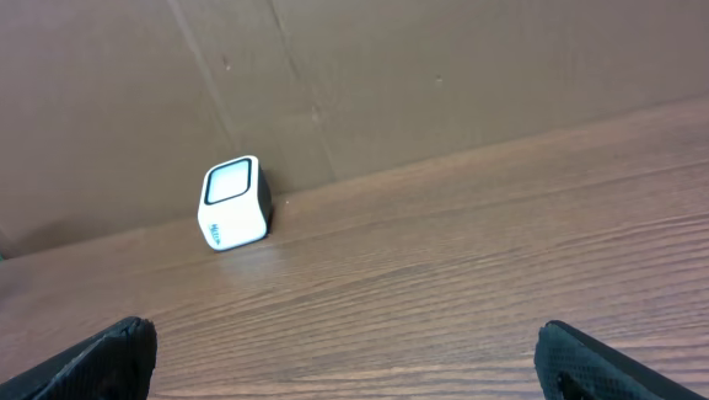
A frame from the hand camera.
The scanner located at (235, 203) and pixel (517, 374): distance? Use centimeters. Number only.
39.8
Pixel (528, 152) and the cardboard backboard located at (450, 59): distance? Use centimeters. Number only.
16.5
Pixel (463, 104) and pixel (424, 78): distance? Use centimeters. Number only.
6.8
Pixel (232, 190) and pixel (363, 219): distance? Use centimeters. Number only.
19.1
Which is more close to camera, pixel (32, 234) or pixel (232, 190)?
pixel (232, 190)
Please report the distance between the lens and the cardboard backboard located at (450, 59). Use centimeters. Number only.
54.4
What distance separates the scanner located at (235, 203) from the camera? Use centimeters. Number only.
54.0
